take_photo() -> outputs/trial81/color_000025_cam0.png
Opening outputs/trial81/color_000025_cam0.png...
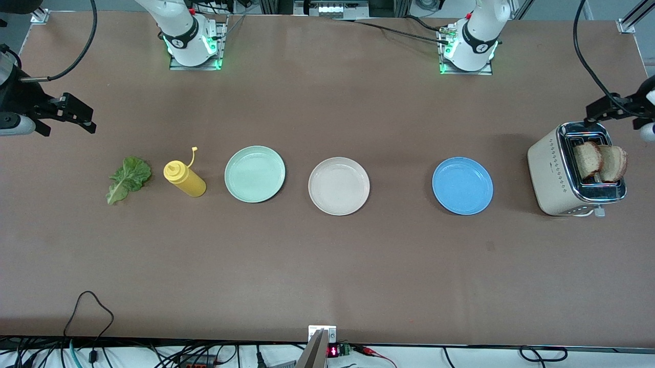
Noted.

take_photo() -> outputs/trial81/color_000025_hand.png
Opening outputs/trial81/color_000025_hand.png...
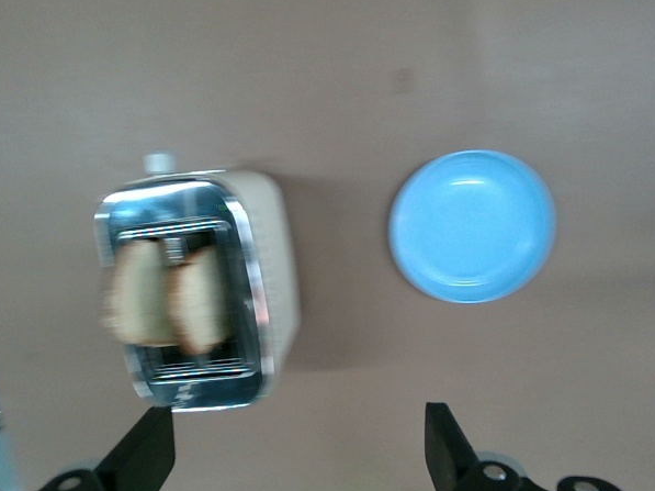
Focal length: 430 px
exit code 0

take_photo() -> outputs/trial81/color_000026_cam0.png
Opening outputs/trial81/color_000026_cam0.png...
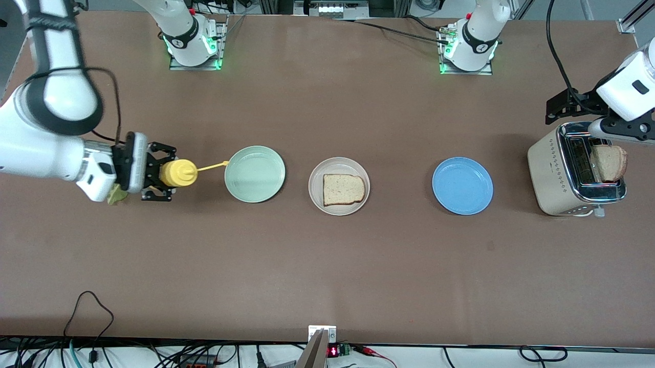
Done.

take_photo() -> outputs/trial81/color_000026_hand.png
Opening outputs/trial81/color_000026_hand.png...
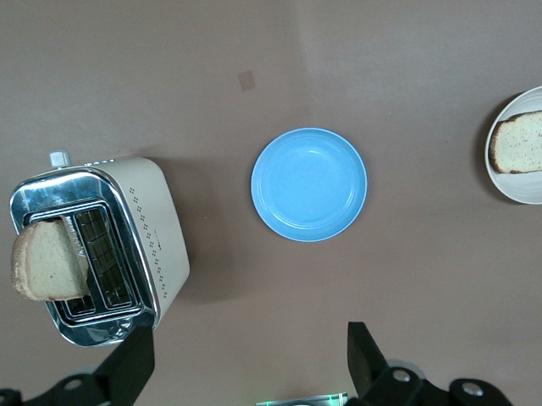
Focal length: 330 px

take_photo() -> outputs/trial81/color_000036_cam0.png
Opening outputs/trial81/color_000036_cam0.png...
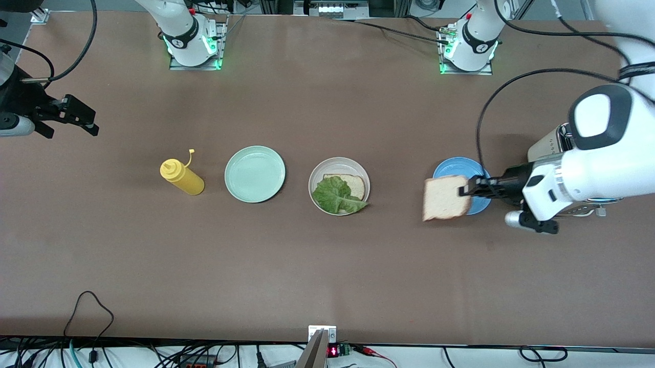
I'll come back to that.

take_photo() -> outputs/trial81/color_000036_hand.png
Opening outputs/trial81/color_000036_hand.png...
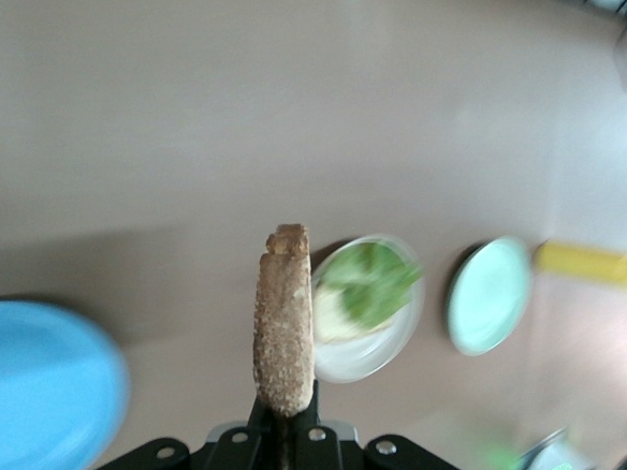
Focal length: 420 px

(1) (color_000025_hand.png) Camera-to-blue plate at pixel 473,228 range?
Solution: 557 mm
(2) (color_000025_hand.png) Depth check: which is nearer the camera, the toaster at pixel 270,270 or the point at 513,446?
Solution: the toaster at pixel 270,270
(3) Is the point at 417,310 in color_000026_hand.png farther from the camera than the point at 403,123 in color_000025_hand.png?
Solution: yep
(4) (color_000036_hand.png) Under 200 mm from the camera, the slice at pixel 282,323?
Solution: yep
